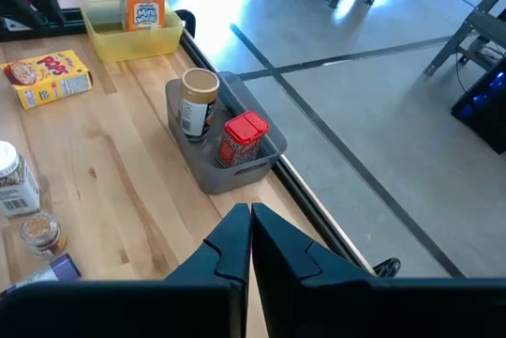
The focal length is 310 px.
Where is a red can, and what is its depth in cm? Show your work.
Position in the image: (245, 128)
Edges: (224, 132), (258, 148)
Size in the image = √((258 - 224)² + (148 - 132)²) = 38 px
True size ≈ 5.9 cm
Depth = focal length × true size / size in the image = 310 × 5.9 / 38 = 48.1 cm
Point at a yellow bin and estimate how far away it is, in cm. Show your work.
Position in the image: (119, 45)
Edges: (87, 31), (182, 31)
Size in the image = 182 - 87 = 95 px
True size ≈ 18.5 cm
Depth = focal length × true size / size in the image = 310 × 18.5 / 95 = 60.4 cm
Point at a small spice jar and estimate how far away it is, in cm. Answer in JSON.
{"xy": [42, 236], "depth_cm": 34.4}
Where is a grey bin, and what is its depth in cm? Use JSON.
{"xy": [219, 178], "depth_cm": 44.5}
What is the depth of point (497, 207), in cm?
186.0
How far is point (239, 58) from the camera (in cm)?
226.1
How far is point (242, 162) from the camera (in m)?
0.487
